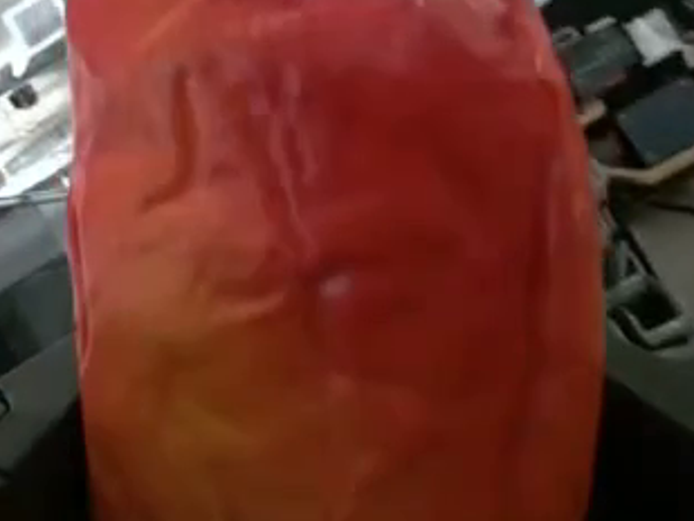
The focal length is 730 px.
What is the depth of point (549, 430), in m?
0.067
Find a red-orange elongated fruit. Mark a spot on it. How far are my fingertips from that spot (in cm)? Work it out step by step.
Where the fingertips would meet: at (320, 320), depth ≈ 10.9 cm
Red-orange elongated fruit: at (333, 216), depth ≈ 6.5 cm
Forward = object depth − fingertip depth = 6.5 − 10.9 = -4.4 cm
Right of the fingertips ≈ -0.3 cm
Down from the fingertips ≈ -1.7 cm
Straight-line distance = √(forward² + right² + down²) = √((-4.4)² + (-0.3)² + (-1.7)²) = 4.7 cm
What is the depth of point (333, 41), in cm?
6.6
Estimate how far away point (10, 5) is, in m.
4.083
